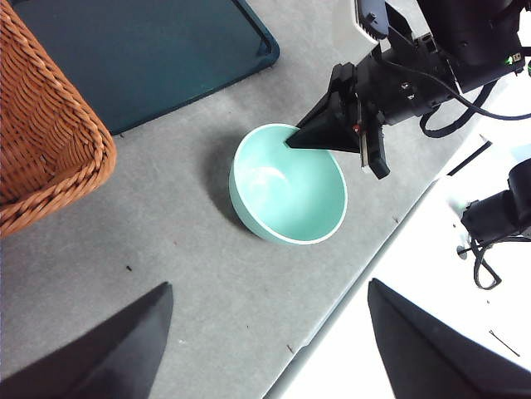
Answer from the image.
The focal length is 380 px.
Across and up/down, how far is the brown wicker basket near (58, 155) from where the TCP is pointing? Measure in metres. Format: JSON Positive means right and down.
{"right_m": -0.165, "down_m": -0.001}

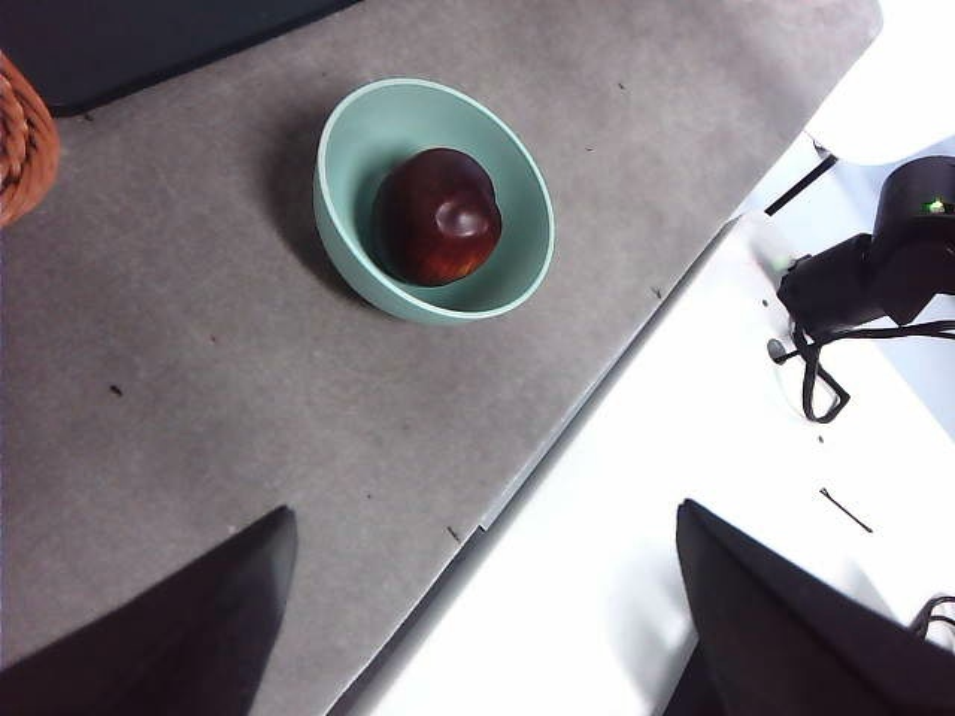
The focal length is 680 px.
Across and up/down, how far is the bowl near (390, 120) from where the TCP is pointing? Measure in metres. Format: JSON Positive means right and down.
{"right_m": -0.050, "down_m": -0.064}

